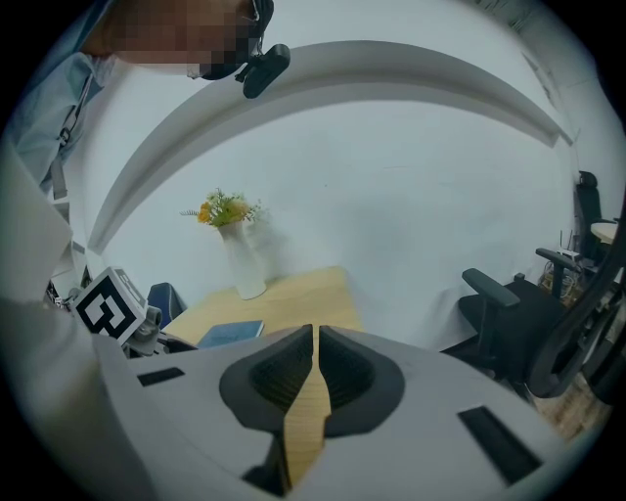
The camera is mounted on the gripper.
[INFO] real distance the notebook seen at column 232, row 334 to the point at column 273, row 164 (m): 0.542
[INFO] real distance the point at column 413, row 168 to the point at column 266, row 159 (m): 0.543
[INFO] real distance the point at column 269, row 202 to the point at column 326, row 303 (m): 0.404
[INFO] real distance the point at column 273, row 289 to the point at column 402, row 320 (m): 0.558
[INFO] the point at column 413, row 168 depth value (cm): 44.3
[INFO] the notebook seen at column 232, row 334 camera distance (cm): 27.2
